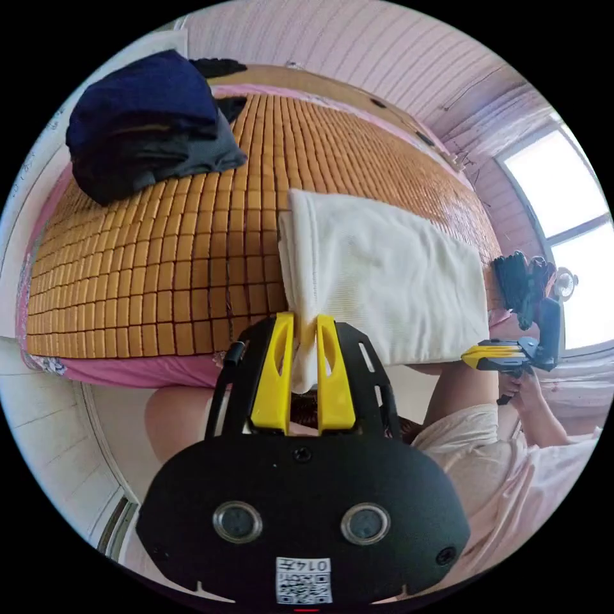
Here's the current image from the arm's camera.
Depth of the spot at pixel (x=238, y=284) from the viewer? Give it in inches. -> 9.6
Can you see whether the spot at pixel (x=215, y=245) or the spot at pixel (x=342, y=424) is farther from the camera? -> spot at pixel (x=215, y=245)
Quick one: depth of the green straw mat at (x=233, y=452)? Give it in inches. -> Not in the image.
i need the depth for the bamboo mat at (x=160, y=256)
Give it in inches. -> 8.3
